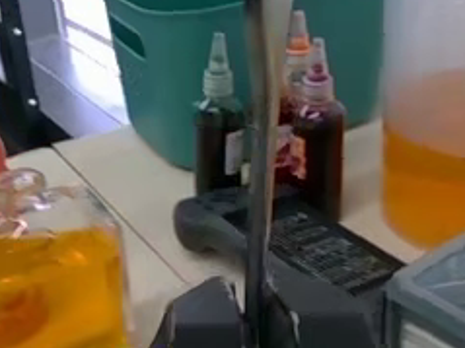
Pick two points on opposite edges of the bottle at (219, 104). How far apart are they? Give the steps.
Actual size ≈ 11.4 cm
Opposite edges: (219, 34), (219, 187)
Size in pixels = 187 − 34 = 153 px
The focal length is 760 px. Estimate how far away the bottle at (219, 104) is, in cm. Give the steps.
Depth = focal length × actual size ÷ size in pixels = 760 × 11.4 ÷ 153 = 56.6 cm
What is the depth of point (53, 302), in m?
0.401
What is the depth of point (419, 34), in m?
0.482
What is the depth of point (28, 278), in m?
0.393
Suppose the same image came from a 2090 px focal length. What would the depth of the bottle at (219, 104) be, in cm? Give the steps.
Depth = focal length × actual size ÷ size in pixels = 2090 × 11.4 ÷ 153 = 155.7 cm
